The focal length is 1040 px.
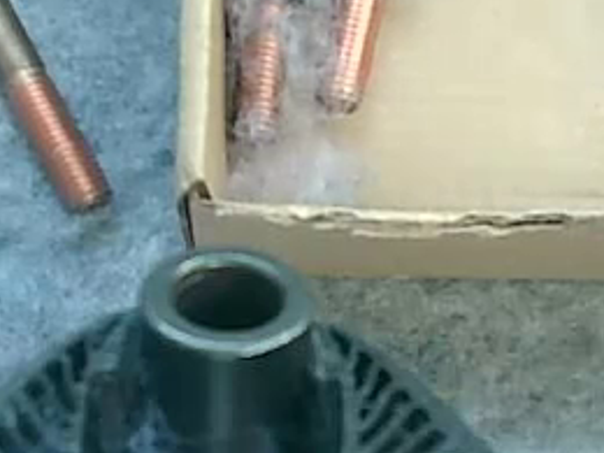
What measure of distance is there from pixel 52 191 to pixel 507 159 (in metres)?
0.090

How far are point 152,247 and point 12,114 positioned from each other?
3.9cm

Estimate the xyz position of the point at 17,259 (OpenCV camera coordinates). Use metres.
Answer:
(-0.054, 0.006, 0.198)

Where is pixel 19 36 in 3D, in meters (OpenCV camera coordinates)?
(-0.055, -0.037, 0.202)

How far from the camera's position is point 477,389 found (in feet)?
0.649

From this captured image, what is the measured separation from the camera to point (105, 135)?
206mm

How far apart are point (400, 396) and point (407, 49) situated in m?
0.118

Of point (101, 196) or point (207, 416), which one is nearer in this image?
point (207, 416)

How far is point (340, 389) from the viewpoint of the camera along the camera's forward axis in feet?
0.370

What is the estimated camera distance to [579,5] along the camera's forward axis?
0.725 feet

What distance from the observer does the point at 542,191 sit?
0.685 feet

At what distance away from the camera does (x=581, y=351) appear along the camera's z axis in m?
0.201

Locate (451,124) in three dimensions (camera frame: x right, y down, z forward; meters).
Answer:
(0.030, -0.021, 0.211)

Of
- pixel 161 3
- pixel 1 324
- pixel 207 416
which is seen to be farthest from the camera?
pixel 161 3

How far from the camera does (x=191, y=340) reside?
10.9 centimetres

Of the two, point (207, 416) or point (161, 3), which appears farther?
point (161, 3)

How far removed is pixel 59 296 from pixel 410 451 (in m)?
0.110

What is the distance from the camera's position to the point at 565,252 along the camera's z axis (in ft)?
0.575

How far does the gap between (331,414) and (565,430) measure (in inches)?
3.81

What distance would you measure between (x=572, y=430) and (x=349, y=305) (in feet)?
0.152

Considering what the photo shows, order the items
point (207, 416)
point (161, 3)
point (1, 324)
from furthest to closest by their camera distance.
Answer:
point (161, 3) > point (1, 324) > point (207, 416)

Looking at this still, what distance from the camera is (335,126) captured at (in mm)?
209
